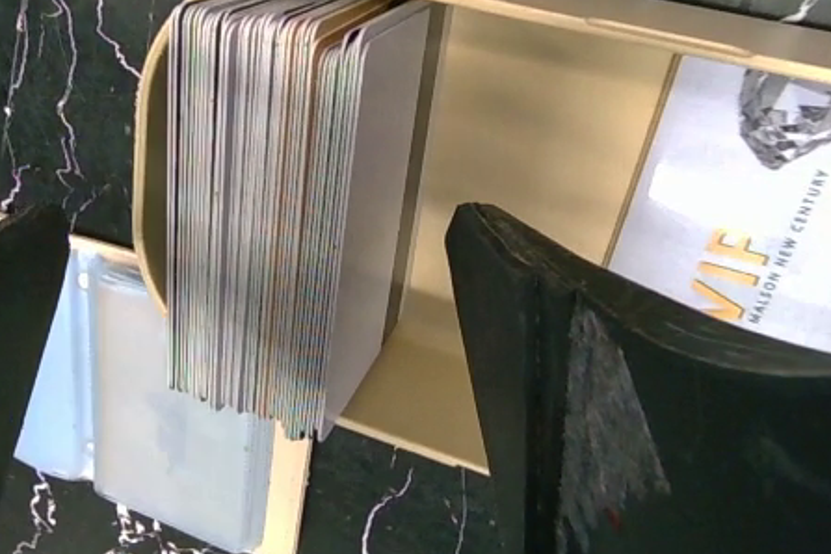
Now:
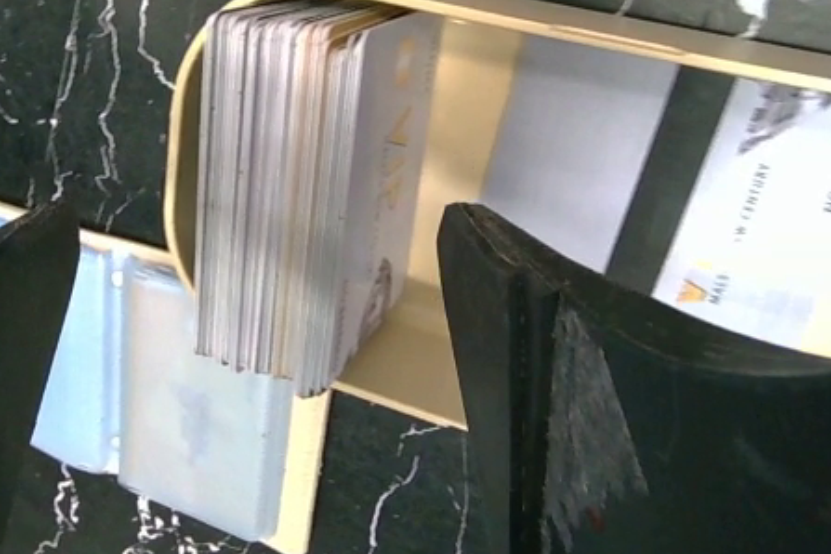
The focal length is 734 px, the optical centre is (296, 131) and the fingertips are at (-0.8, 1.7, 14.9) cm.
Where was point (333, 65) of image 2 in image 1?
[323, 69]
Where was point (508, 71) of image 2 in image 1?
[518, 62]
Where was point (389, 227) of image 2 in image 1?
[388, 243]
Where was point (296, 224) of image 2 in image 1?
[281, 247]
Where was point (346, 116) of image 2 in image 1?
[341, 129]
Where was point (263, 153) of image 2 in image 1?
[241, 167]
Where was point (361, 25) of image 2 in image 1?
[353, 18]
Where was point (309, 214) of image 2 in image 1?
[297, 239]
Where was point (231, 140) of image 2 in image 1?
[205, 151]
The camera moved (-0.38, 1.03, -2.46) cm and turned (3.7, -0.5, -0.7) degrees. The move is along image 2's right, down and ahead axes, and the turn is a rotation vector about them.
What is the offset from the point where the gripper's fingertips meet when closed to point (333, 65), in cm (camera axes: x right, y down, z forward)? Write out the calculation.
Same point in image 1: (323, 69)
Lens distortion: small
Without the rotation = (323, 69) rotated by (-3.7, 0.5, 0.7) degrees = (330, 117)
Parallax in y = 117 − 65 = 52 px
Pixels from centre = 117 − 131 = -14 px
Depth = (focal length × move down − pixels from centre × move ahead) ÷ parallax = (734 × 1.03 − (-14) × (-2.46)) ÷ 52 = (756.02 − 34.44) ÷ 52 = 721.58 ÷ 52 = 13.9 cm
Right of the camera = (x − centre x) × depth ÷ focal length = (333 − 296) × 13.9 ÷ 734 = 0.7 cm
Down from the camera = (y − centre y) × depth ÷ focal length = (65 − 131) × 13.9 ÷ 734 = -1.2 cm
From the fingertips = (right, down, depth) − fingertips = (0.7, -1.2, 13.9) − (-0.8, 1.7, 14.9) = (1.5, -2.9, -1.0) cm
If I closed now, would that point be between the fingertips? no
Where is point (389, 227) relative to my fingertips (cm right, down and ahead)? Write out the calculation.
Same point in image 1: (388, 243)
Lens distortion: small
Without the rotation = (388, 243) rotated by (-3.7, 0.5, 0.7) degrees = (394, 293)
Parallax in y = 293 − 227 = 66 px
Pixels from centre = 293 − 131 = 162 px
Depth = (focal length × move down − pixels from centre × move ahead) ÷ parallax = (734 × 1.03 − 162 × (-2.46)) ÷ 66 = (756.02 − (-398.52)) ÷ 66 = 1154.54 ÷ 66 = 17.5 cm
Right of the camera = (x − centre x) × depth ÷ focal length = (389 − 296) × 17.5 ÷ 734 = 2.2 cm
Down from the camera = (y − centre y) × depth ÷ focal length = (227 − 131) × 17.5 ÷ 734 = 2.3 cm
From the fingertips = (right, down, depth) − fingertips = (2.2, 2.3, 17.5) − (-0.8, 1.7, 14.9) = (3.0, 0.6, 2.6) cm
If I closed now, would that point be between the fingertips? no
